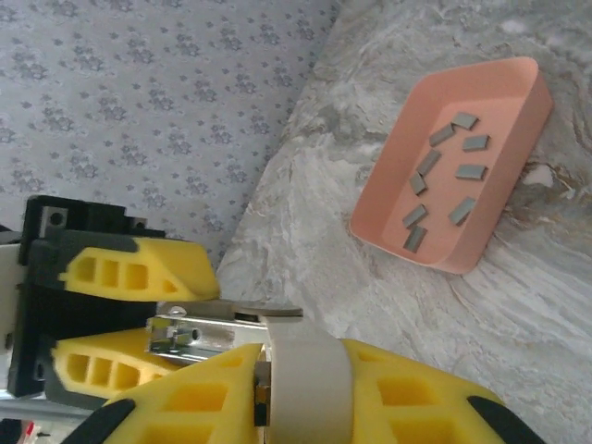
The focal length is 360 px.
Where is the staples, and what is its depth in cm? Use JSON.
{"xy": [470, 172], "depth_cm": 32.1}
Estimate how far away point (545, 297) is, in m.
0.242
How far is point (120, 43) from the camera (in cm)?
63.0
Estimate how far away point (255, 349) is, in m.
0.085
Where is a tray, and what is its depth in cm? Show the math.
Position in the image: (518, 83)
Edges: (404, 258), (500, 60)
Apparent size = √((500 - 404)² + (258 - 60)²) = 220 px
Actual size ≈ 18.8 cm
Depth = focal length · actual size / apparent size = 360 · 18.8 / 220 = 30.8 cm
